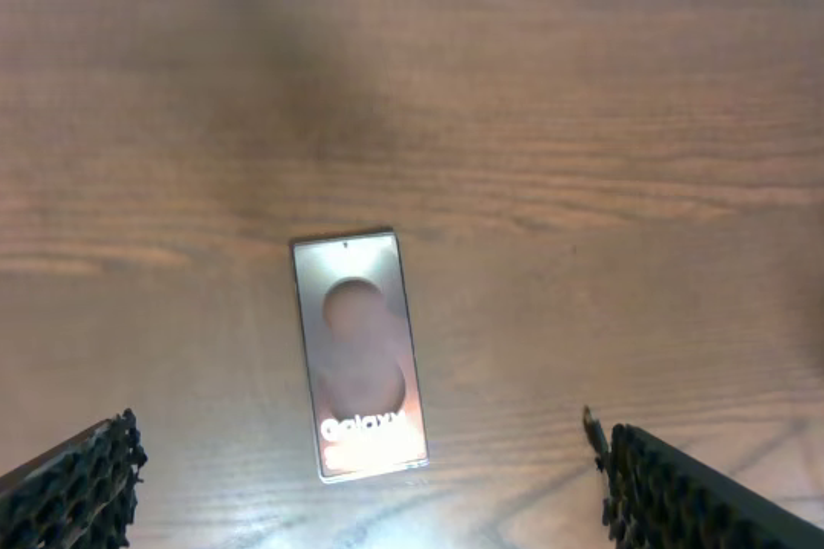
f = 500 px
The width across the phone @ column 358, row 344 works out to 7.7 cm.
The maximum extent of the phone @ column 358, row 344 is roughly 16.7 cm.
